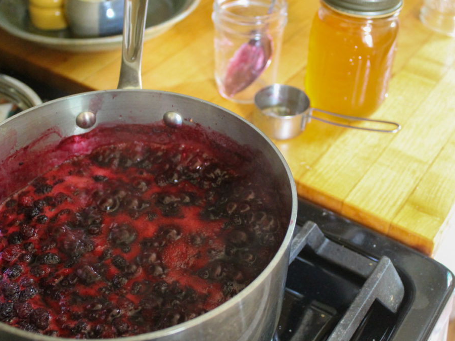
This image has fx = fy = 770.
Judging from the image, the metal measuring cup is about 0.131 m long.
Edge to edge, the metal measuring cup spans 0.044 m.
